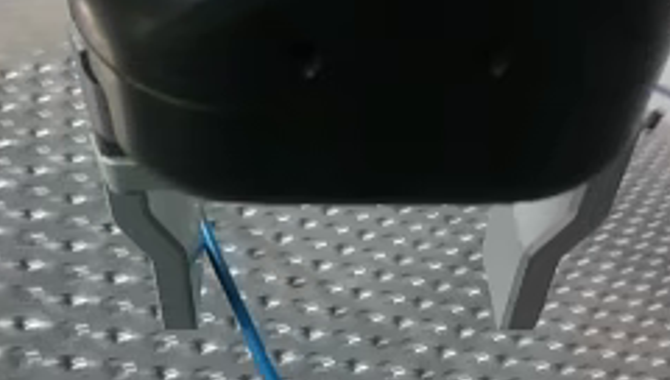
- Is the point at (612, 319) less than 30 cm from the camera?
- no
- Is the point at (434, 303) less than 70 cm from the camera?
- yes
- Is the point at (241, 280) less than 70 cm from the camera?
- yes
